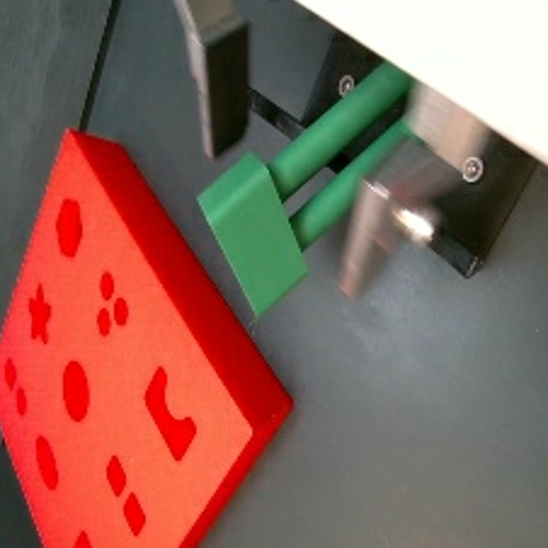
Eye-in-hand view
What distance is the spot at (241, 153) from the camera at? A rough figure will do.
27 cm
Determine whether the board at (110, 377) is positioned farther from the camera than the spot at (35, 420).
nope
Find the distance between the spot at (520, 161) and the camera. A rough figure will do.
18 cm
